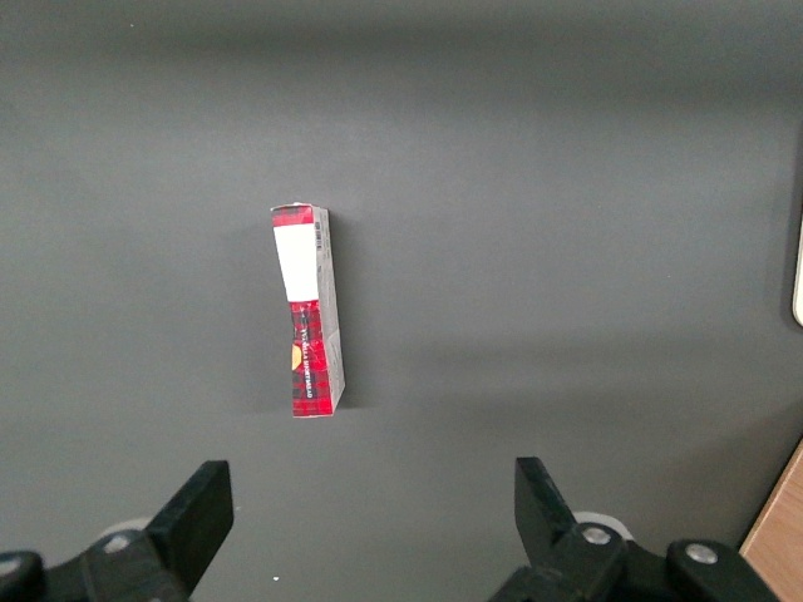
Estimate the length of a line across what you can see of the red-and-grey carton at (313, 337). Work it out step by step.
Physical size ~ 21.2 cm
Edges: (298, 203), (322, 416)
Apparent size = sqrt((322 - 298)**2 + (416 - 203)**2) = 214 px
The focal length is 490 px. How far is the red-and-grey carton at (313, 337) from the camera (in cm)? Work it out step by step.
Depth = focal length * physical size / apparent size = 490 * 21.2 / 214 = 48.5 cm
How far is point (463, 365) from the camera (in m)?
0.547
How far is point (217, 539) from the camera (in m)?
0.130
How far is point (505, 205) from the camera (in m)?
0.514
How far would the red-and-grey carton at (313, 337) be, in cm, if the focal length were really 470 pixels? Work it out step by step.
Depth = focal length * physical size / apparent size = 470 * 21.2 / 214 = 46.6 cm
